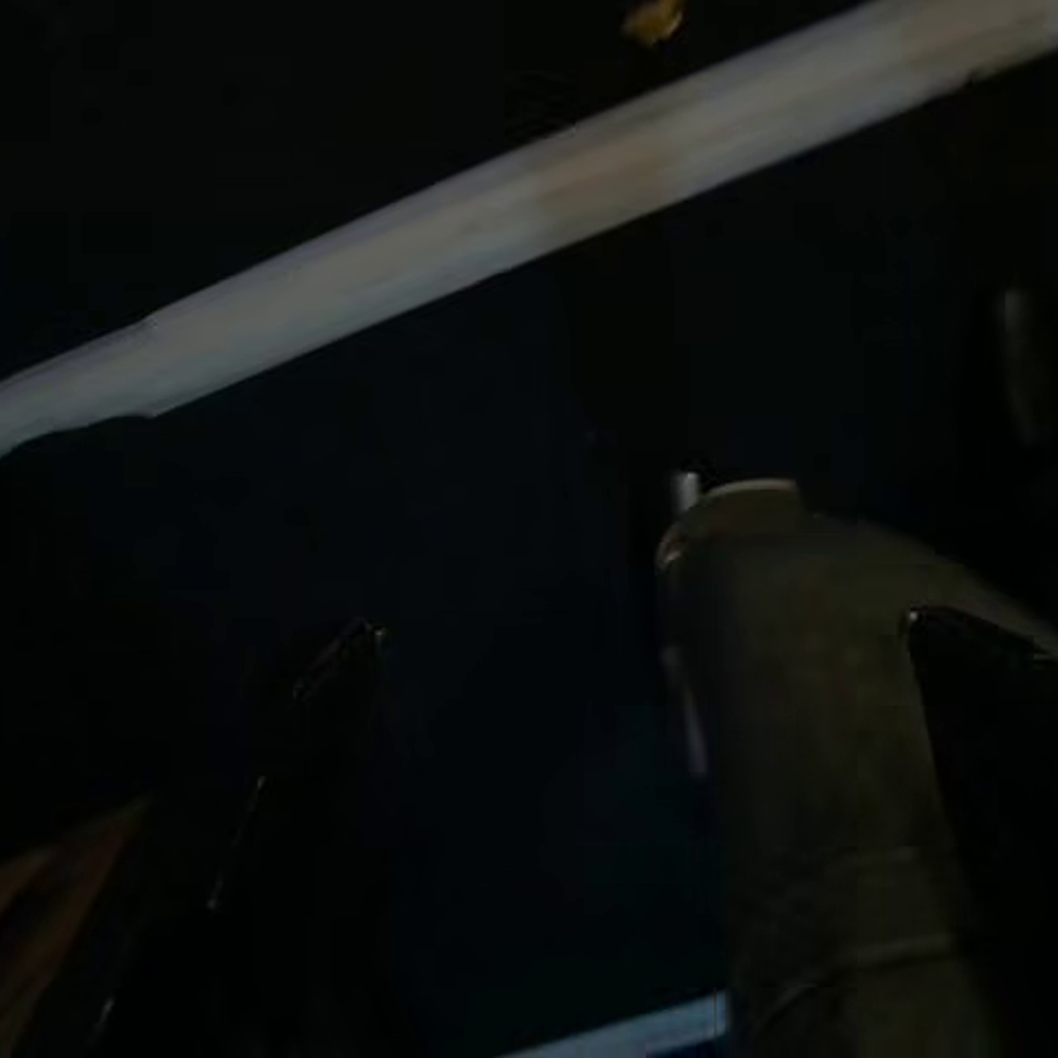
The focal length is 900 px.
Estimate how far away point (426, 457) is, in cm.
61.6
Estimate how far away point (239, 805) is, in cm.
7.3
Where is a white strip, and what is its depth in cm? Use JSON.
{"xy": [851, 71], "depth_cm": 56.1}
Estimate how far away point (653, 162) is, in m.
0.572
